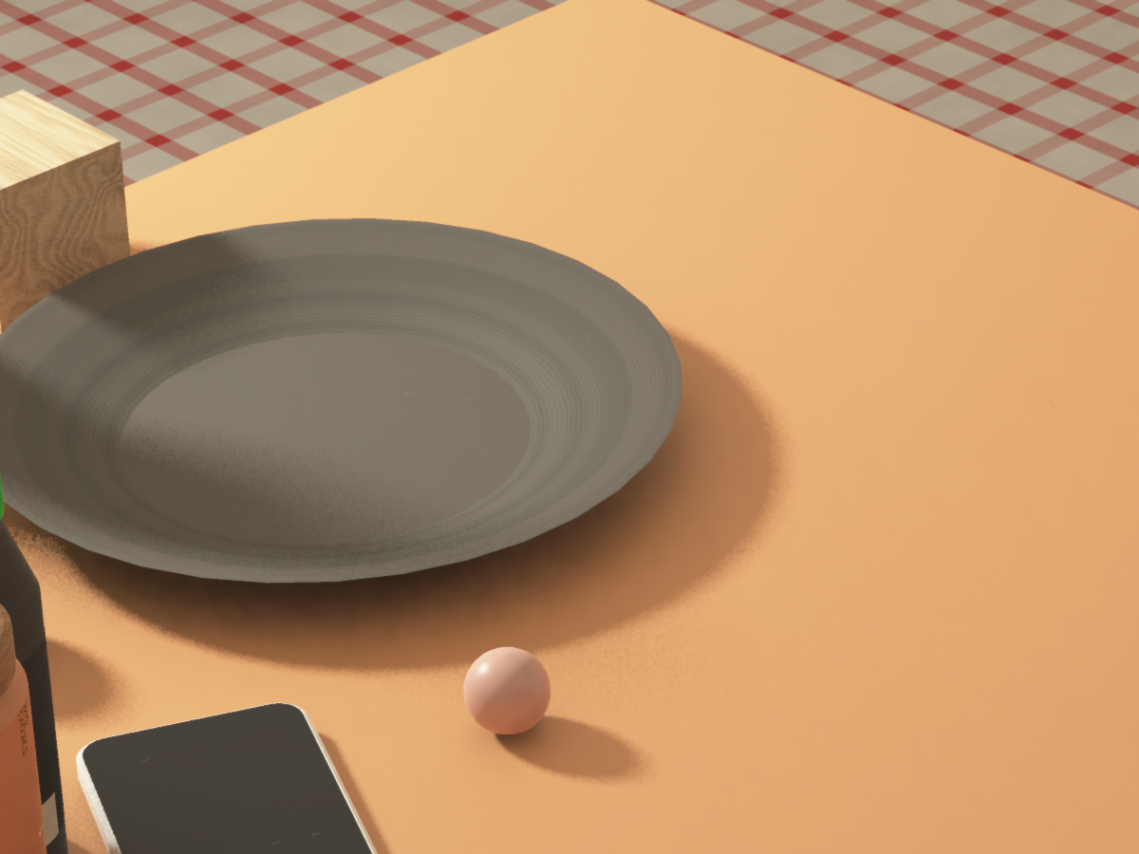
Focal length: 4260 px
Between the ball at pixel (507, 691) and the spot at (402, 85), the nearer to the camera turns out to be the ball at pixel (507, 691).
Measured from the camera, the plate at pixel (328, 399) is five feet away.
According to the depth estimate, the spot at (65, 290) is five feet from the camera.
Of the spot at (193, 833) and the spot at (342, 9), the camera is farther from the spot at (342, 9).
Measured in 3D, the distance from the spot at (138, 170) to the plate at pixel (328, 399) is five feet.
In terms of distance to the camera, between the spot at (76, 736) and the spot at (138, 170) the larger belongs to the spot at (138, 170).
